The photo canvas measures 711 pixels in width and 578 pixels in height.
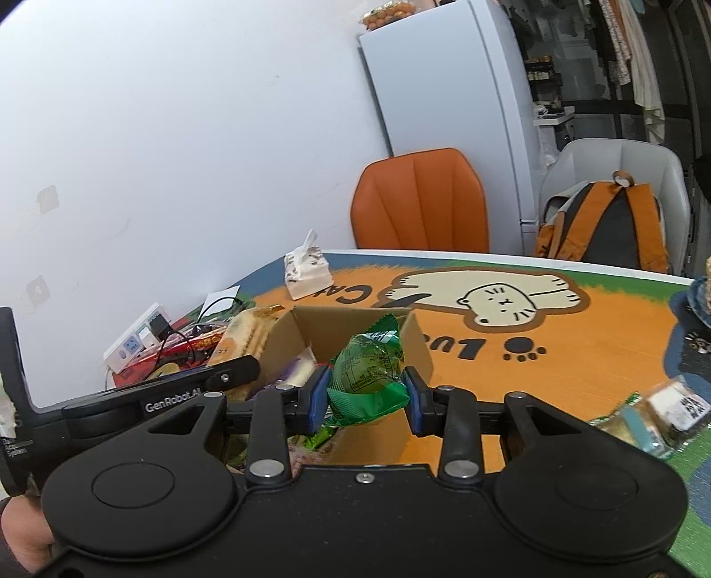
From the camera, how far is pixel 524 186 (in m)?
1.009

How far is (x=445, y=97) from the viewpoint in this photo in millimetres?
993

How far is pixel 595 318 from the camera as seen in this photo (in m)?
0.356

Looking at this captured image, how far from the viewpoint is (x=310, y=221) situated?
3.411 feet

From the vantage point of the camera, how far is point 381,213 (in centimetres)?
115.5

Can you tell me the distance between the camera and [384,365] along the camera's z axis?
0.133 m

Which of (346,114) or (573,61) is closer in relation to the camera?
(346,114)

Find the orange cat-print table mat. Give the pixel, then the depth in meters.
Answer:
(577, 337), 0.340 meters

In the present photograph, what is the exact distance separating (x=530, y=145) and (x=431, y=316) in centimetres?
92.7

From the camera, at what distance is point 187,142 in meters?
0.705

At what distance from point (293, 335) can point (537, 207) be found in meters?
1.028

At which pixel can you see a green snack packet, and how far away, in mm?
(368,378), 131 mm

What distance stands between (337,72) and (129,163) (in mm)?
793

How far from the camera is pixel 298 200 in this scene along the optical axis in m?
0.997

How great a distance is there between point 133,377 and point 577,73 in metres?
3.540

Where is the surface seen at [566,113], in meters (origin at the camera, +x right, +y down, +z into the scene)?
(1.745, -1.553, 2.172)

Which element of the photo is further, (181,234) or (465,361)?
(181,234)

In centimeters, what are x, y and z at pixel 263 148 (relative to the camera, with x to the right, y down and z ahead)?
(-29.6, -42.2, 87.6)

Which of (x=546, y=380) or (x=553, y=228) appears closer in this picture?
(x=546, y=380)
